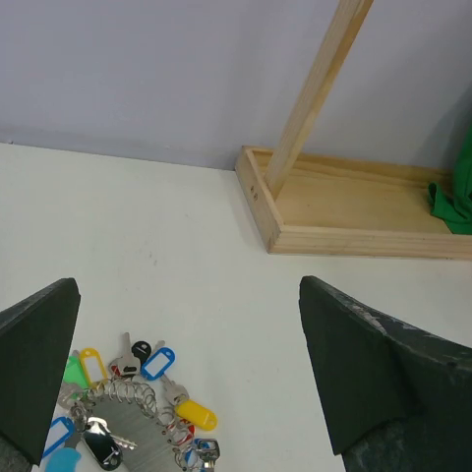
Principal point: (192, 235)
> What move, in m along the camera axes (x forward, y left, z up), would bring the gripper's fingertips exactly to the yellow tag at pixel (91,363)?
(0.265, 0.107, -0.120)
